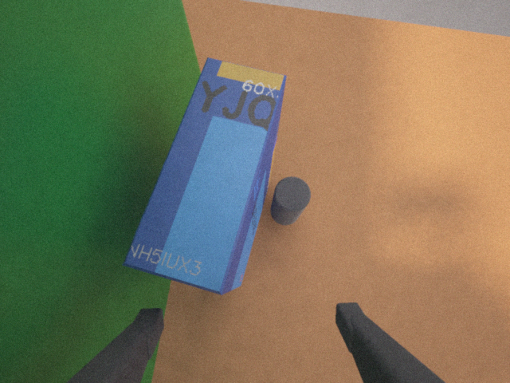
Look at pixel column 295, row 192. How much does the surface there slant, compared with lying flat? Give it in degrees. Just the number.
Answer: 0
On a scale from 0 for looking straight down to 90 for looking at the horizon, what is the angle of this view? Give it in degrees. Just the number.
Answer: 18
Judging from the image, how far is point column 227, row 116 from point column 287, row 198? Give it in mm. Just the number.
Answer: 78
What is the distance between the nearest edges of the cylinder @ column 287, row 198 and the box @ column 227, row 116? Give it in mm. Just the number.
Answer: 6
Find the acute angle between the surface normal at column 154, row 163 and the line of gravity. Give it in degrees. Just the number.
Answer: 90
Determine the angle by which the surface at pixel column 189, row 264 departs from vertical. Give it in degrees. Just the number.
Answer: 90
